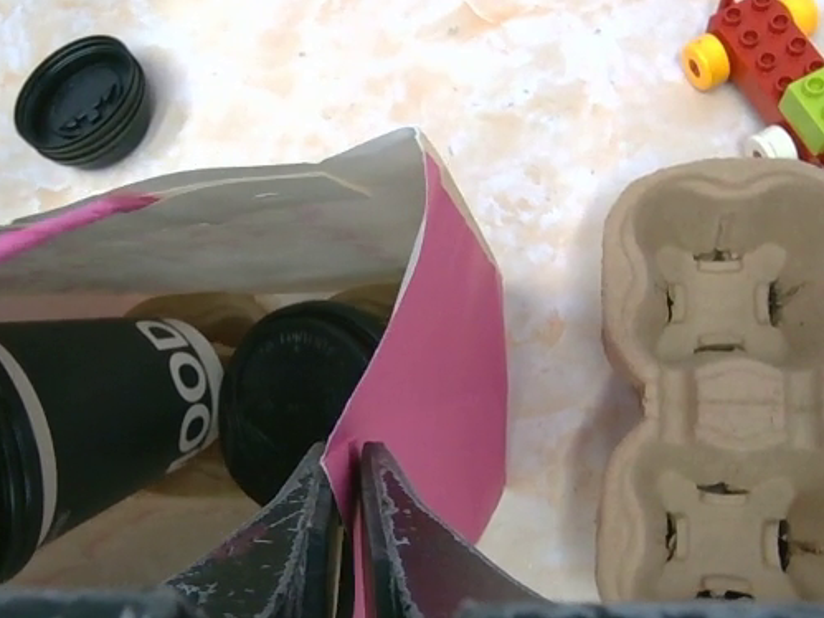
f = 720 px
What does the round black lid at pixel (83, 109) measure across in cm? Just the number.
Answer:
9.1
